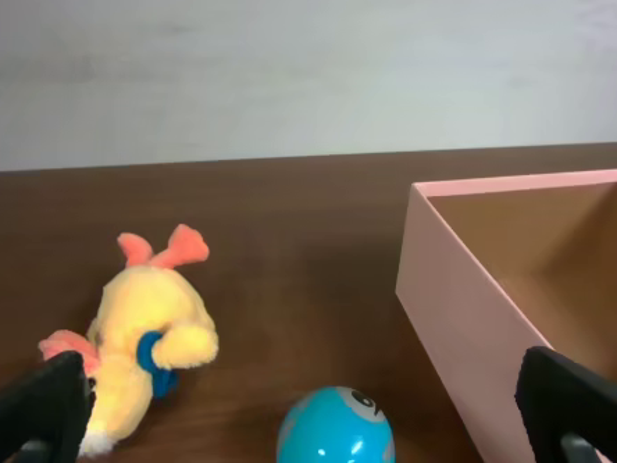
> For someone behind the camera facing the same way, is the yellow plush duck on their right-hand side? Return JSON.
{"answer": "no"}
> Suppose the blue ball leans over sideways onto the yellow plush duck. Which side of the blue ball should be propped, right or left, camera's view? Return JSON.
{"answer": "left"}
